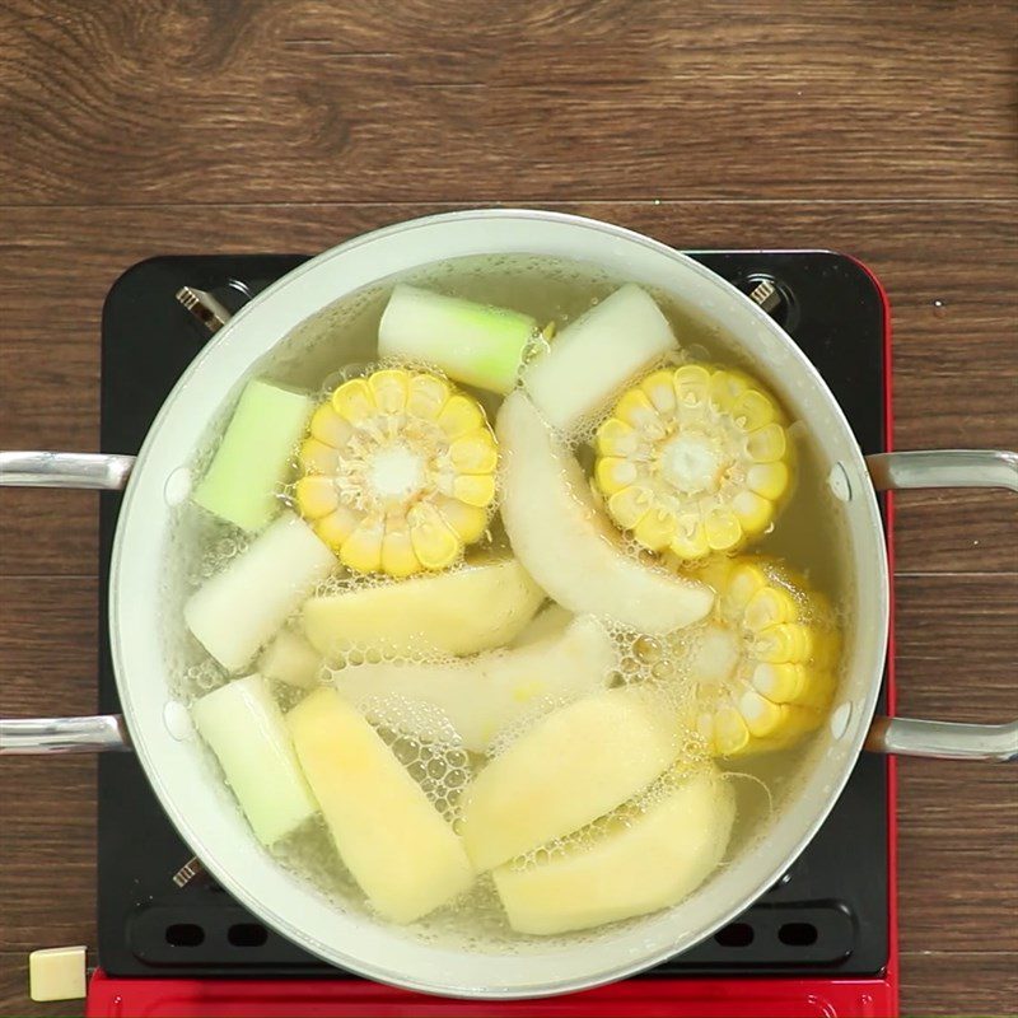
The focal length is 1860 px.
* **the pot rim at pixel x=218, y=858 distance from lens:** 0.530 meters
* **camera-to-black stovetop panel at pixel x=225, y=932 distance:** 0.563 meters
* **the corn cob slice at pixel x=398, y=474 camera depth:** 0.558 meters
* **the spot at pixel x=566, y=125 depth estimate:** 0.608 meters
